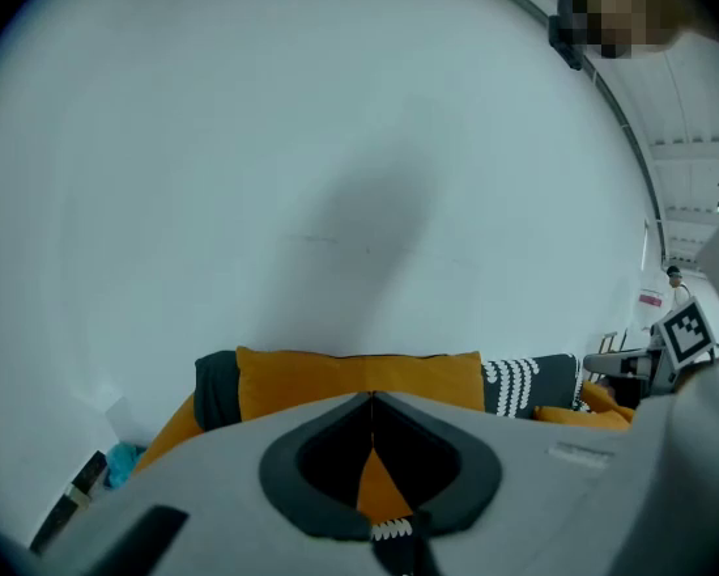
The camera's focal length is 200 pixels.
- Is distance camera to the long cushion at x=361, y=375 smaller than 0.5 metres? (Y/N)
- Y
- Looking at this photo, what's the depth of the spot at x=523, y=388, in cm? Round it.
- roughly 52 centimetres
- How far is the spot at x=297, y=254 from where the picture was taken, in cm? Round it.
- roughly 41 centimetres
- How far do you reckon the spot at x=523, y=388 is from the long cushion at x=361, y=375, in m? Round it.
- roughly 0.63 metres
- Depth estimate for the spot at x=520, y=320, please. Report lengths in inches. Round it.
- roughly 22 inches
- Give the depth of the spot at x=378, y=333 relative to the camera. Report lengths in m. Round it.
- roughly 0.47 metres
